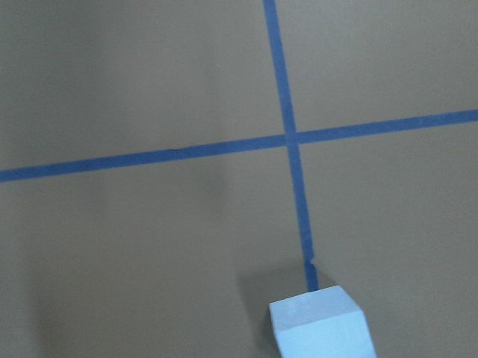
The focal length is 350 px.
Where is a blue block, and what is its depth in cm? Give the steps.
Position in the image: (321, 324)
Opposite edges: (277, 340), (365, 319)
Span in the image = sqrt((365 - 277)^2 + (340 - 319)^2) = 90 px
Physical span: about 5.9 cm
Distance = focal length * physical span / span in the image = 350 * 5.9 / 90 = 22.9 cm
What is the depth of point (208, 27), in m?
0.282
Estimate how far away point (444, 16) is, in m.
0.282
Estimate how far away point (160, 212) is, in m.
0.288
